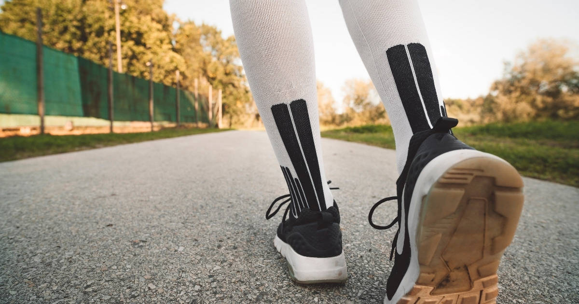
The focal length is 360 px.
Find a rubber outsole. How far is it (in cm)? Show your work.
Position in the image: (312, 266)
Edge pixels: (274, 245), (347, 277)
Size in pixels = √((347 − 274)² + (277 − 245)²) = 80 px
Real size ≈ 9.4 cm
Distance from the camera = focal length × real size ÷ size in pixels = 360 × 9.4 ÷ 80 = 42.3 cm
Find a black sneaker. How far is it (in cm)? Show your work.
Position in the image: (310, 244)
Edge pixels: (281, 197), (335, 281)
Size in pixels = √((335 − 281)² + (281 − 197)²) = 100 px
Real size ≈ 12.1 cm
Distance from the camera = focal length × real size ÷ size in pixels = 360 × 12.1 ÷ 100 = 43.6 cm
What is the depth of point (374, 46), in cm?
45.5
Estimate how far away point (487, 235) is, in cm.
30.7
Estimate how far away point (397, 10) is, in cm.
45.1
